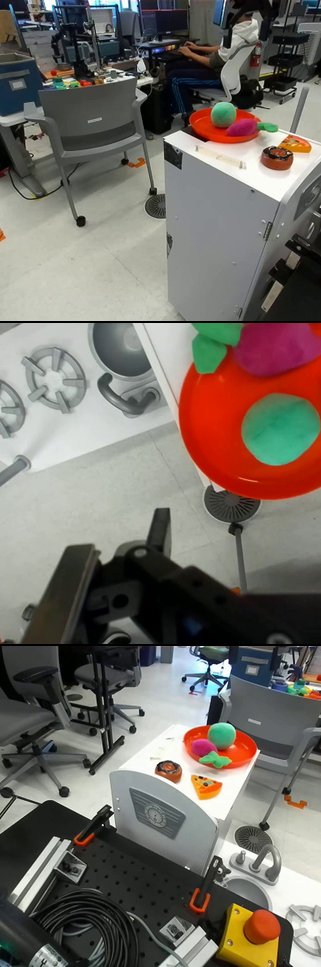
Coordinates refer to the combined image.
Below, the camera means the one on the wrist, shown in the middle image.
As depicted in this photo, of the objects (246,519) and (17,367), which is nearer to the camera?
(17,367)

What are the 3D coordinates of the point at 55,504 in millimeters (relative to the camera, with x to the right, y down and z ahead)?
(-460, 94, 1520)

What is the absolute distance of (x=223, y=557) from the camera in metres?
1.444

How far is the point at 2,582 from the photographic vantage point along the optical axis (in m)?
1.832

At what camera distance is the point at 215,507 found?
4.138ft

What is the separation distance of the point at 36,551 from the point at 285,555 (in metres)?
1.173

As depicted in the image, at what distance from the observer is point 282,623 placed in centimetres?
7.2

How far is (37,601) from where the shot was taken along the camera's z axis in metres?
1.842

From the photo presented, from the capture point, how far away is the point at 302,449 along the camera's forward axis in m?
0.269

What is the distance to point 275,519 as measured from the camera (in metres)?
1.248

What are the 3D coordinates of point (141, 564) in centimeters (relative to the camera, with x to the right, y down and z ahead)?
(-0.6, 2.7, 10.9)

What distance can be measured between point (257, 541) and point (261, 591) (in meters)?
0.251

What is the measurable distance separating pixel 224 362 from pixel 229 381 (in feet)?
0.059

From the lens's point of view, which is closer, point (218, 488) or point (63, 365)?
point (218, 488)

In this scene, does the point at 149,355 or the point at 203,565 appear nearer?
the point at 149,355

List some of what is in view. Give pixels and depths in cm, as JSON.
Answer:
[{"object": "sink", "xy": [120, 350], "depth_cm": 71.9}, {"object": "floor", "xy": [291, 541], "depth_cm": 127.4}, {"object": "tap", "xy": [122, 404], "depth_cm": 58.4}]

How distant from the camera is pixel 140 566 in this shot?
0.355 feet

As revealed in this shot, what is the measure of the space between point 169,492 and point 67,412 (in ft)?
2.191
